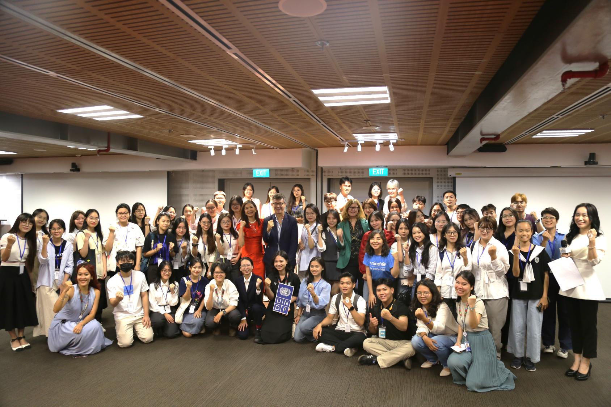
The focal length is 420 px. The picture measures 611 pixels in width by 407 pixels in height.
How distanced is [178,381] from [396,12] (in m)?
3.82

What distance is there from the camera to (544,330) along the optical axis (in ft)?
16.4

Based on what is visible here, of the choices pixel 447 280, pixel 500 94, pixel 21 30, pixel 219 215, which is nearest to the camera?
pixel 21 30

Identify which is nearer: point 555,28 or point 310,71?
point 555,28

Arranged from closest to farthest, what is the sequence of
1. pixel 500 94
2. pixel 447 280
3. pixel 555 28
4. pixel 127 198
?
pixel 555 28
pixel 500 94
pixel 447 280
pixel 127 198

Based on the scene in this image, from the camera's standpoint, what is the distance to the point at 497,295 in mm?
4492

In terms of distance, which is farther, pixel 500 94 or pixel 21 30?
pixel 500 94

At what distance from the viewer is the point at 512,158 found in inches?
339

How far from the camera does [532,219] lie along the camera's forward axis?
5.70m

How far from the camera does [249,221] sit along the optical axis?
5973 mm

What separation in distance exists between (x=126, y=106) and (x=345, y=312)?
12.8ft

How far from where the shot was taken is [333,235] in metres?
5.76

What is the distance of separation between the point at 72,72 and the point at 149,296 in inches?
117

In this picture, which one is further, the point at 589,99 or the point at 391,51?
the point at 589,99

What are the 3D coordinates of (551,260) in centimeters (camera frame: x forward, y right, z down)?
(471, 273, 64)

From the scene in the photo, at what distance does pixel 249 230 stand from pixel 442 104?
304 centimetres

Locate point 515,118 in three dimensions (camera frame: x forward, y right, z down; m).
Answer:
(4.91, 2.44, -0.98)

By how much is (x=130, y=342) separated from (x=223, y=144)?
4.84 m

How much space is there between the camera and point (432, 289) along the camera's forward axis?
4.48m

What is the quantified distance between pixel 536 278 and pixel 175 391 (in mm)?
3848

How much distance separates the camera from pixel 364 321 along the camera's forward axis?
5.01 m

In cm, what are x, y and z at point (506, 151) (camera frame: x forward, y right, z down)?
(862, 410, -105)

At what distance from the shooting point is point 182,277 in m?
5.88
